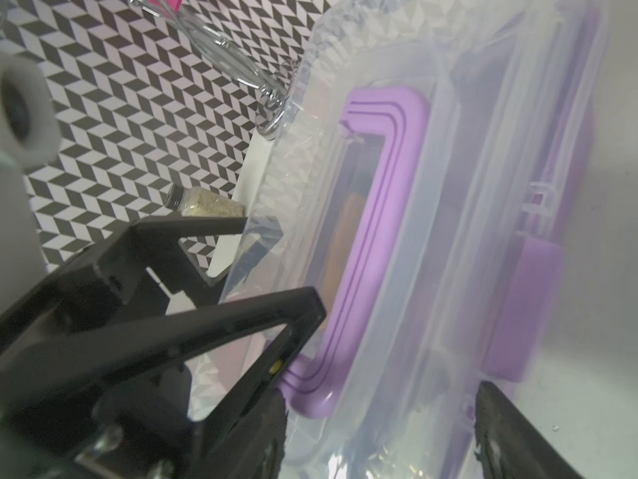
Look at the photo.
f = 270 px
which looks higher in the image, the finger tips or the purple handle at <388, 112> the purple handle at <388, 112>
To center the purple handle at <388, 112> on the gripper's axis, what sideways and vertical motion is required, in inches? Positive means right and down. [0.3, -3.3]
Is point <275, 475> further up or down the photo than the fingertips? down
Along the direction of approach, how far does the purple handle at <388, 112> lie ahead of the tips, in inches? 1.8
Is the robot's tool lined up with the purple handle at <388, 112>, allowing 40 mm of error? no
